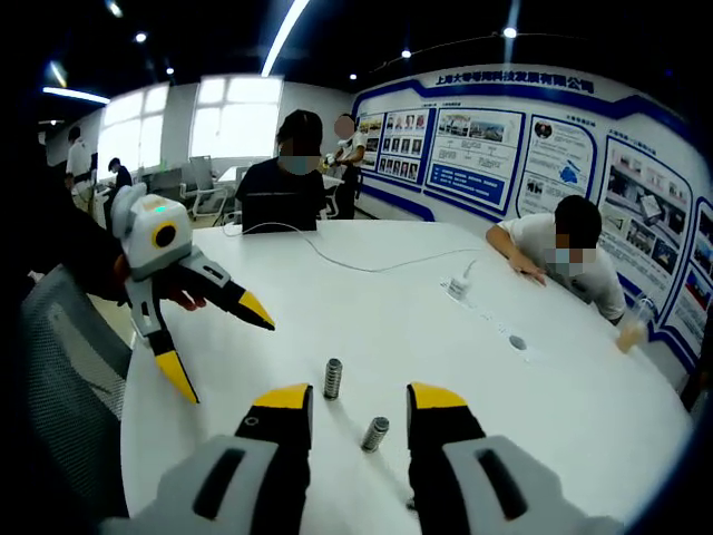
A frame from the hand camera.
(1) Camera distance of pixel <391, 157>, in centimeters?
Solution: 325.6 centimeters.
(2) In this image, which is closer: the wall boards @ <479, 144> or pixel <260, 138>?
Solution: The wall boards @ <479, 144>.
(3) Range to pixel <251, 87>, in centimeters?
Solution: 293.3 centimeters.
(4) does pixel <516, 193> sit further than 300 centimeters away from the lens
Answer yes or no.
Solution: No.
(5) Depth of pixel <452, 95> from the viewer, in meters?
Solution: 2.020 meters.
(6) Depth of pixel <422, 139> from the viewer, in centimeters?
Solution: 263.3 centimeters.
